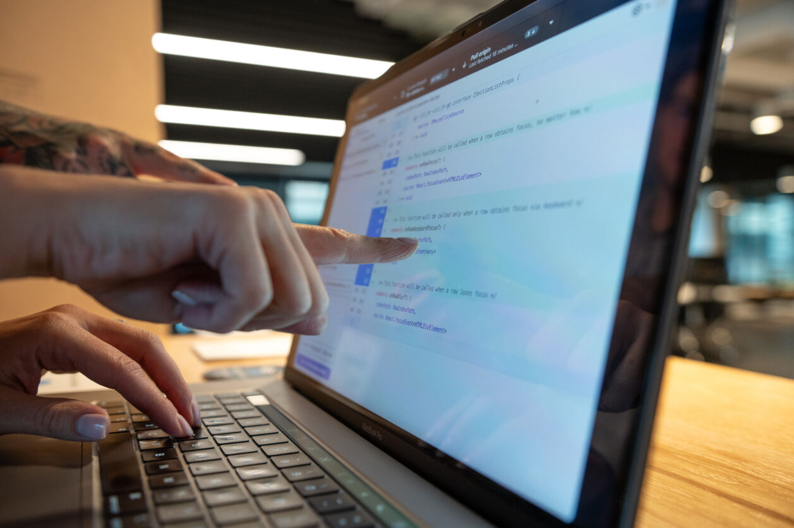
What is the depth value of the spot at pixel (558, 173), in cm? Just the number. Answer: 41.7
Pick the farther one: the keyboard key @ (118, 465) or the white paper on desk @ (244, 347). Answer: white paper on desk
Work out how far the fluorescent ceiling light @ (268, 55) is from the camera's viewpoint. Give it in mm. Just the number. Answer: 3335
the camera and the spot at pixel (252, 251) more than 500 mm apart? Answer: No
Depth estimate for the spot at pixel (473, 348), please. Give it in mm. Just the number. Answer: 448
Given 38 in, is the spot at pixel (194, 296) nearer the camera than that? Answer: Yes
